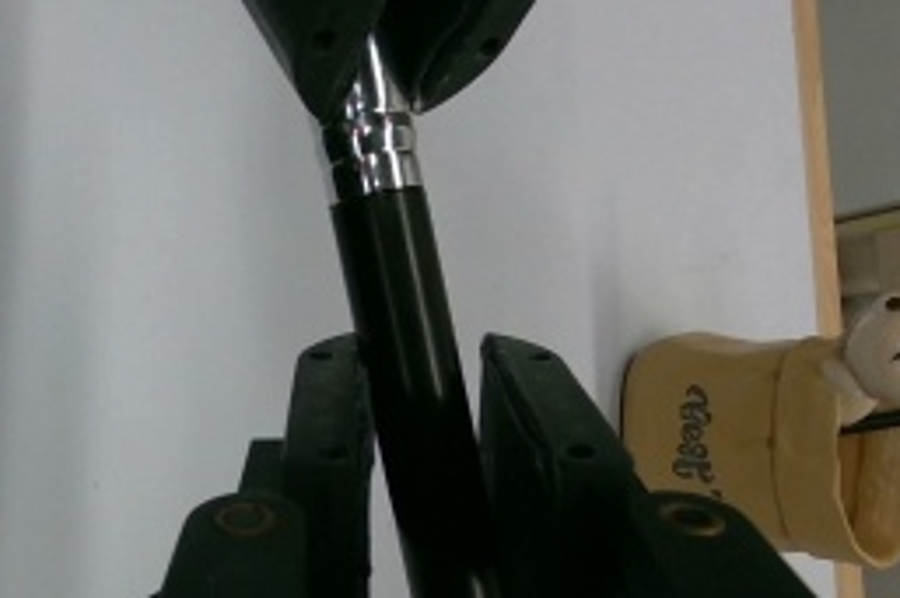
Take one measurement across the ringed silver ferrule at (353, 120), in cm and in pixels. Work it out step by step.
Actual span ≈ 1.1 cm
Opposite edges: (321, 126), (407, 111)
Span in pixels = √((407 - 321)² + (126 - 111)²) = 87 px
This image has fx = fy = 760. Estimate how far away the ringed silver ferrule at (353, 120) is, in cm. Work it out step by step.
Distance from the camera = focal length × actual span / span in pixels = 760 × 1.1 / 87 = 9.6 cm
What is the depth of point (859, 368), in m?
0.229
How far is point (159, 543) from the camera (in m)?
0.177
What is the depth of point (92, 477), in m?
0.169
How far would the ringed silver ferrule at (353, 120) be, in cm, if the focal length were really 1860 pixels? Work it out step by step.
Distance from the camera = focal length × actual span / span in pixels = 1860 × 1.1 / 87 = 23.5 cm
